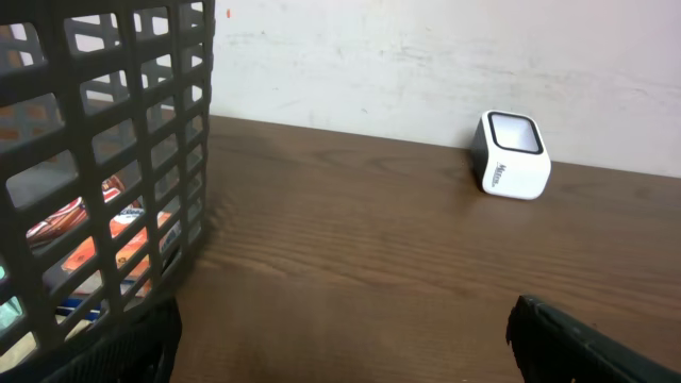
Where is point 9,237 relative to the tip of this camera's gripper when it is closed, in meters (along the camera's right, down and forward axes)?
(-0.117, -0.018, 0.026)

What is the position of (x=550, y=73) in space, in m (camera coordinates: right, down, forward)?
(0.330, -0.188, 0.544)

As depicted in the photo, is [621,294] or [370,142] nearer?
[621,294]

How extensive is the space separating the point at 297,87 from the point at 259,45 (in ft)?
0.288

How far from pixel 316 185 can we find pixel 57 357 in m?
0.394

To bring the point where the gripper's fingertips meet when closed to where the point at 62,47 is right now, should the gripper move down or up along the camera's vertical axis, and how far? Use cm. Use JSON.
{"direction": "up", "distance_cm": 8.5}

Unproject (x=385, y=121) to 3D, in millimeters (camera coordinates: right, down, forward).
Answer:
(74, -123, 600)

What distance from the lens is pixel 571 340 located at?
7.0 centimetres

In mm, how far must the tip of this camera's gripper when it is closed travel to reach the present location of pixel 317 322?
201

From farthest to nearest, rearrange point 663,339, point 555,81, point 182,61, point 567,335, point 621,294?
point 555,81 > point 621,294 > point 663,339 > point 182,61 > point 567,335

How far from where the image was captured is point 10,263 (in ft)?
0.407

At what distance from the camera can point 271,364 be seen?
247 mm

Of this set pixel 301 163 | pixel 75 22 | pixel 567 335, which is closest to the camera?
pixel 567 335

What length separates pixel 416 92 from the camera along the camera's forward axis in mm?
571

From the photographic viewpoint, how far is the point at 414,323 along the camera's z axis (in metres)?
0.293

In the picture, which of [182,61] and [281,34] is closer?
[182,61]

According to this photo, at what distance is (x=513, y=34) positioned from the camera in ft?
1.699

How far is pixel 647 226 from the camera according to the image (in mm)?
472

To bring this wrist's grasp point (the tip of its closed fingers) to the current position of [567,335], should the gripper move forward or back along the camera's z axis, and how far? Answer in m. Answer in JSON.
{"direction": "back", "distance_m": 0.024}

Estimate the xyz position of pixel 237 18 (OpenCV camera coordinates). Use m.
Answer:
(-0.162, -0.268, 0.528)

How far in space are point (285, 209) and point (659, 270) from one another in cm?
43.5

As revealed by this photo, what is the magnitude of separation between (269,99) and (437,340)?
46.5cm

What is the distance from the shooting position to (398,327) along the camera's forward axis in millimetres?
287

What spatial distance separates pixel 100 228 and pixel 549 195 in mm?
548

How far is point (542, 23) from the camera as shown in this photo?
20.01 inches

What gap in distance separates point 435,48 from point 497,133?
16.4cm
